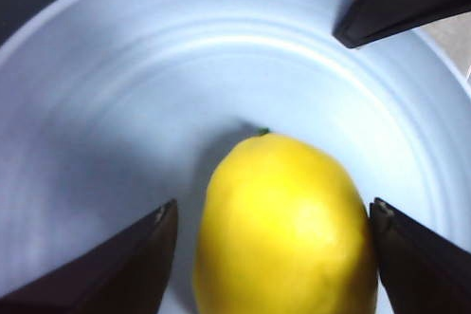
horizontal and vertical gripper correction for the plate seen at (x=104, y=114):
Left 7.5 cm / up 1.1 cm.
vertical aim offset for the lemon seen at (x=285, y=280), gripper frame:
Down 0.6 cm.
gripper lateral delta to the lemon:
Right 0.3 cm.
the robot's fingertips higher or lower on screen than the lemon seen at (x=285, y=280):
Higher.
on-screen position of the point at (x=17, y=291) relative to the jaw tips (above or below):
Below.
